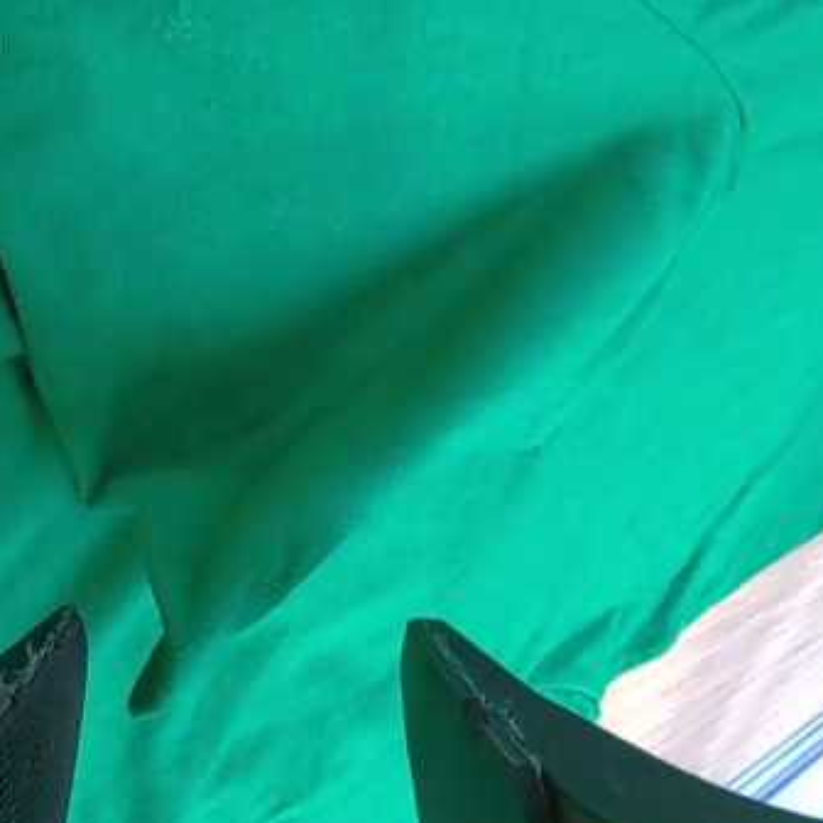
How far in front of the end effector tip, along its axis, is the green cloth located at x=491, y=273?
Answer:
3.2 in
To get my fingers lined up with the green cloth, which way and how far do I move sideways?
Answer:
right by 1.9 in
